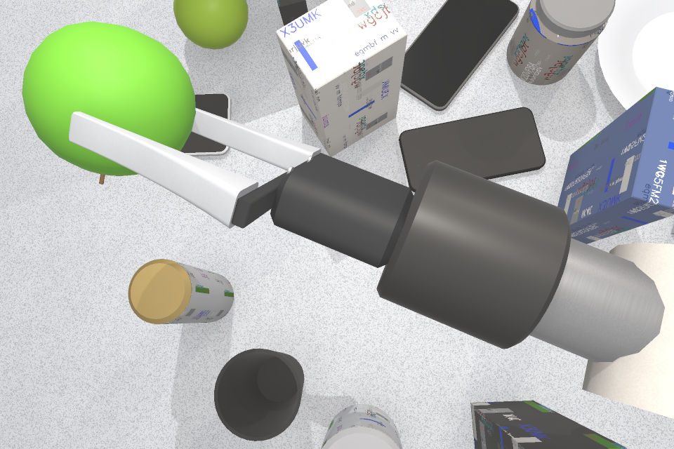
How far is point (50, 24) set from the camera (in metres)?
0.597

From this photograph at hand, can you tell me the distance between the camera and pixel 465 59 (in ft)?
1.785

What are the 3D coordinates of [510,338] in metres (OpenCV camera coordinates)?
(0.077, 0.051, 0.214)

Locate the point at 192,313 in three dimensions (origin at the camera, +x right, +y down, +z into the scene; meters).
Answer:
(-0.124, 0.077, 0.411)

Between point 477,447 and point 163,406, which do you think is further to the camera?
point 163,406

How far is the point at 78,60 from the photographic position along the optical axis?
22.0 cm

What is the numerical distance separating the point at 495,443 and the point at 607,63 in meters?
0.410

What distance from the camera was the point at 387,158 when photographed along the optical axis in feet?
1.760

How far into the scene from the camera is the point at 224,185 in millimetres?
192

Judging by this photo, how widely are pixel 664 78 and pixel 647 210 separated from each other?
9.95 inches

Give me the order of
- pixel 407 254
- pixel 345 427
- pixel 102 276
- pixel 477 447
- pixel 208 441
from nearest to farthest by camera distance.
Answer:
pixel 407 254 → pixel 345 427 → pixel 477 447 → pixel 208 441 → pixel 102 276

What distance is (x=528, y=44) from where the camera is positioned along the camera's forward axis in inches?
19.17

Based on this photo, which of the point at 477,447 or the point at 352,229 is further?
the point at 477,447

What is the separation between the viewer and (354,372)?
49.5cm

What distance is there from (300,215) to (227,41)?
1.299 feet

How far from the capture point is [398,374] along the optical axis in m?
0.492

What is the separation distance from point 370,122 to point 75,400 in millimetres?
430
